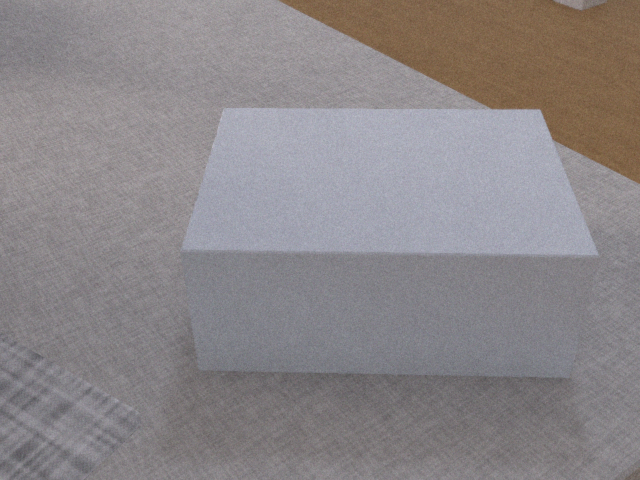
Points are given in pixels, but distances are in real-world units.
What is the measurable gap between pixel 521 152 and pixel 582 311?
0.309 ft

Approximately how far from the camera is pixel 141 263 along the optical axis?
45.3 centimetres

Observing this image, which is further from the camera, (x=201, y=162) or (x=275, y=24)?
(x=275, y=24)

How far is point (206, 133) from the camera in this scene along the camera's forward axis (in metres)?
0.577

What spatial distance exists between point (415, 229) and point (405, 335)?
0.052 metres

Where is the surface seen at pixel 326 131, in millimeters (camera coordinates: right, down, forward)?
(4, -59, 421)

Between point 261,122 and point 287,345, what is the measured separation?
132 millimetres

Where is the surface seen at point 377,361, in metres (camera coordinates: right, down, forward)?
(0.028, 0.059, 0.373)

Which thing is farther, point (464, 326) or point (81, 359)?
point (81, 359)

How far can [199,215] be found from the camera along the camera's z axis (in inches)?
14.11

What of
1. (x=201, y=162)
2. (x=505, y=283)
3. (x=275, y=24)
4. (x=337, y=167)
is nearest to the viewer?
(x=505, y=283)

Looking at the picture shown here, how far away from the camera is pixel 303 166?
39.2cm

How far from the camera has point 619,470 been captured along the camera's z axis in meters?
0.333

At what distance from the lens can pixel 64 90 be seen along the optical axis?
2.097 ft

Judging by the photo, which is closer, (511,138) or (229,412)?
(229,412)

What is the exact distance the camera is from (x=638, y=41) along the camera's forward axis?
284.6cm

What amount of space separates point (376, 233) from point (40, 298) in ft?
0.665

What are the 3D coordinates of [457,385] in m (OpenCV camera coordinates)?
(0.067, 0.071, 0.373)

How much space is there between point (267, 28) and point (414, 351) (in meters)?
0.463

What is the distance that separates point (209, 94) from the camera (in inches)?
24.77

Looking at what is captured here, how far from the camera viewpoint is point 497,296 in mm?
345

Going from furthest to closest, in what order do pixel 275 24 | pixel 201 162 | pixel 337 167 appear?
pixel 275 24
pixel 201 162
pixel 337 167

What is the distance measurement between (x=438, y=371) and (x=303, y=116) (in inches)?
6.34
